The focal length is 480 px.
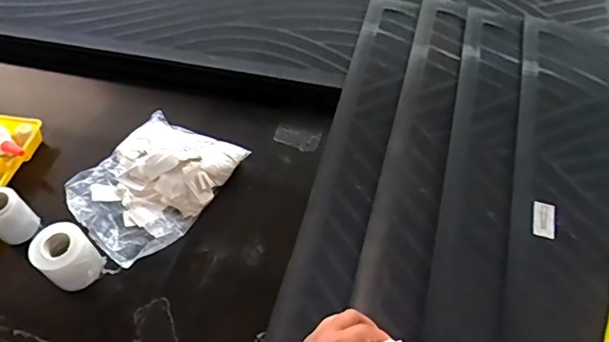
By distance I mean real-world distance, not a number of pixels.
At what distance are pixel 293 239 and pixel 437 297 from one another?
20.7 cm

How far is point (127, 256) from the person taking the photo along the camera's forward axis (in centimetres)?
64.1

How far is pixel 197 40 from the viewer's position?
0.883 m

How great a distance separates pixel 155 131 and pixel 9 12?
454 mm

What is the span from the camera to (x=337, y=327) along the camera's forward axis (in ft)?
1.726

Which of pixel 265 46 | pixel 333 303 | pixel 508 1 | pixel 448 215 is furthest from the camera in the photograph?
pixel 508 1

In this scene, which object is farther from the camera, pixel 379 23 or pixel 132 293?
pixel 379 23

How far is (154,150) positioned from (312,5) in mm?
447

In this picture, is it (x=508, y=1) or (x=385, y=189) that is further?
(x=508, y=1)

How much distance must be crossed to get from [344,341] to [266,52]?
53.9 centimetres

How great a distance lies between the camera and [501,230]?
0.634 m

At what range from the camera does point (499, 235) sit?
0.630m

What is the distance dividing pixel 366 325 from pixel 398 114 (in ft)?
1.135

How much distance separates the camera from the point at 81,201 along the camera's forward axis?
0.661 meters

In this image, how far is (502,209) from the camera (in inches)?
25.78

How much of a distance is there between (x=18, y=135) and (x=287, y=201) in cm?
43.4

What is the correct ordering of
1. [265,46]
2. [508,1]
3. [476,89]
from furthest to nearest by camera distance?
[508,1]
[265,46]
[476,89]

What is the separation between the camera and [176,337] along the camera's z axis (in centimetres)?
59.4

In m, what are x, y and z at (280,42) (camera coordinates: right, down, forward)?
(-0.043, -0.230, 0.867)

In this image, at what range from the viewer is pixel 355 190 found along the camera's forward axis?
27.55 inches

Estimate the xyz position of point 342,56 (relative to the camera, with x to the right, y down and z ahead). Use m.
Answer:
(0.067, -0.200, 0.840)

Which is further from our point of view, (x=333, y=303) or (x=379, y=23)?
(x=379, y=23)

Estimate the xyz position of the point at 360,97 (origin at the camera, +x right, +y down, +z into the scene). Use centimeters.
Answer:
(9.1, -11.9, 77.9)
